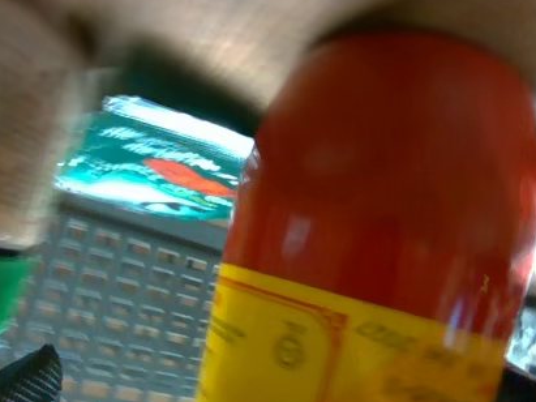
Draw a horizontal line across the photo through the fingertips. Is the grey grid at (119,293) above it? Yes.
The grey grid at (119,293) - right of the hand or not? No.
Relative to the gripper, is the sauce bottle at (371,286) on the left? No.
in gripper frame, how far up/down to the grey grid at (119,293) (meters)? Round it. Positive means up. -0.21
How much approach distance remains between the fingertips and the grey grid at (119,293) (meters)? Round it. 0.33
